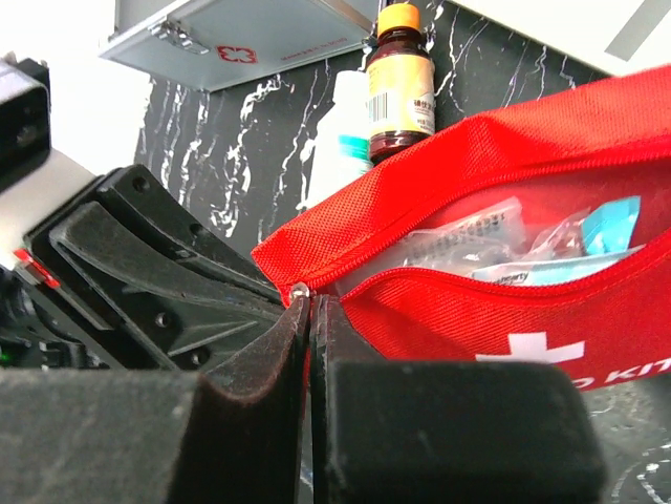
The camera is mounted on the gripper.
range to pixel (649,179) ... 13.0cm.
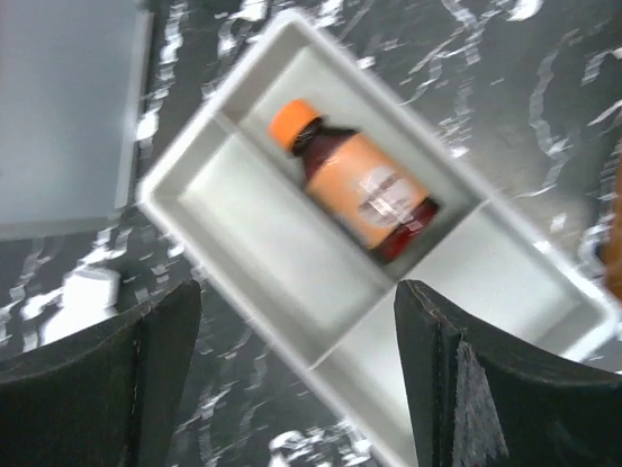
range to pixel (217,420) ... 30.5cm.
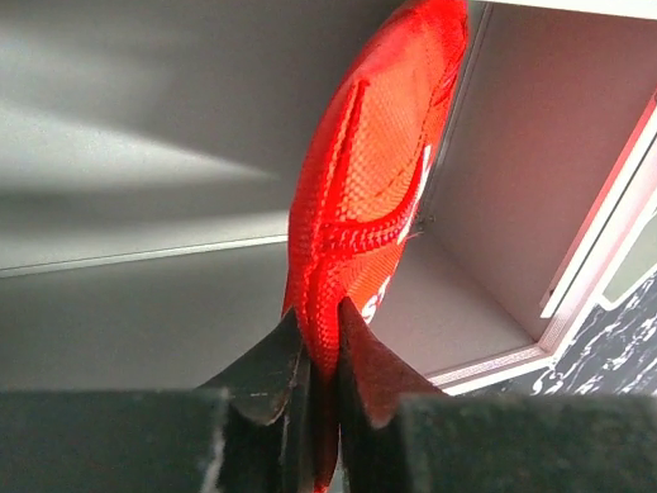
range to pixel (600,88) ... 19.0cm.
